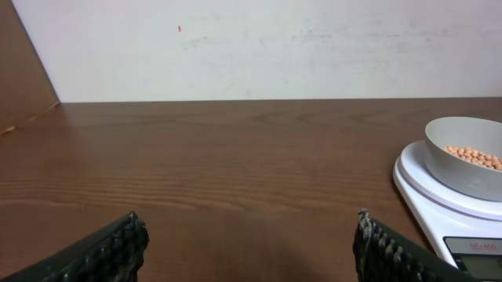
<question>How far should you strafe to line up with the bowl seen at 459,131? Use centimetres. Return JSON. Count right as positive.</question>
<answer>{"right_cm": 27.0}</answer>
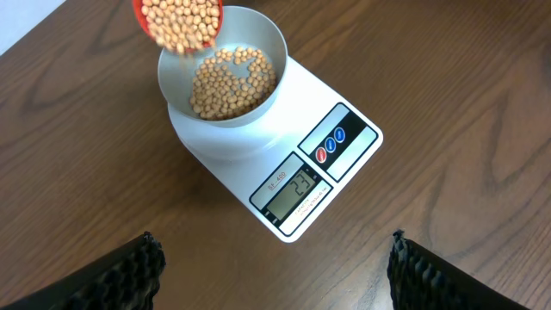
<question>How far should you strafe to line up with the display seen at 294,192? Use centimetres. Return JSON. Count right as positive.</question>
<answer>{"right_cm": 1.6}</answer>
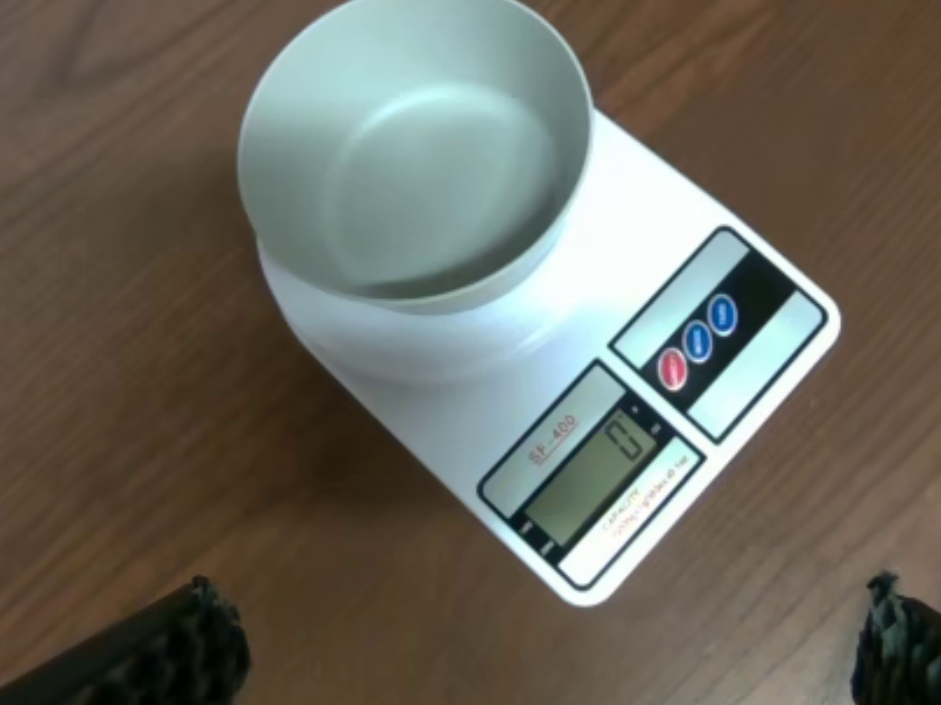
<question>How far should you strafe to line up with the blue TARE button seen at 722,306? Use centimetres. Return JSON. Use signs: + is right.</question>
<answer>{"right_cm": 6.4}</answer>
